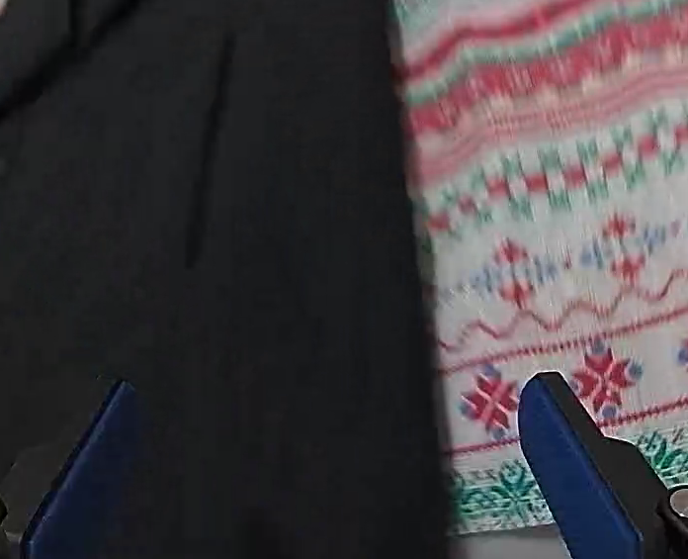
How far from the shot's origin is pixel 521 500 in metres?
0.14

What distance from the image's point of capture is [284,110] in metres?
0.23

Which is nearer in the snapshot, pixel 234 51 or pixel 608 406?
pixel 608 406

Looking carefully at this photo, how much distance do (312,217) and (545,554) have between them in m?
0.13

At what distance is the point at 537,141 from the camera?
175mm

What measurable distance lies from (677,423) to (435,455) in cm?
6.3

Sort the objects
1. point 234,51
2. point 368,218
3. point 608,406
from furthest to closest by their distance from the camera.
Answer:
point 234,51 > point 368,218 > point 608,406

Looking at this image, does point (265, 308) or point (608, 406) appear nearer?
point (608, 406)

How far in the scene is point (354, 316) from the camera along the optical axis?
0.18 metres

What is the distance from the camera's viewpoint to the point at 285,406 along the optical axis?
0.583ft

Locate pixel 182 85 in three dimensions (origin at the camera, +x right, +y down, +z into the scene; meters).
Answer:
(-0.078, -0.093, 0.275)

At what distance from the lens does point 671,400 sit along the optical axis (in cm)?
13.0

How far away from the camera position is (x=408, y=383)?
16.6 cm

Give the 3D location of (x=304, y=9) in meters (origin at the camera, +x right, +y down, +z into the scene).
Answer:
(-0.017, -0.121, 0.253)

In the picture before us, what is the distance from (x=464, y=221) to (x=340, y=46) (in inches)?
3.87

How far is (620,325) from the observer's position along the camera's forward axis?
14.4 cm

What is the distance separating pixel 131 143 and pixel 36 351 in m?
0.11

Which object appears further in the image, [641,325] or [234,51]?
[234,51]

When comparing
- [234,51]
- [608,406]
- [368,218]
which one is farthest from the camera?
[234,51]

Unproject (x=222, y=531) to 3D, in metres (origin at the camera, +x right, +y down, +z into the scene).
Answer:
(-0.035, 0.076, 0.167)

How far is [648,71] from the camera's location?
161 millimetres

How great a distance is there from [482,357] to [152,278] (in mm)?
129

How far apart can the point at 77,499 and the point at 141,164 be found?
0.21 m
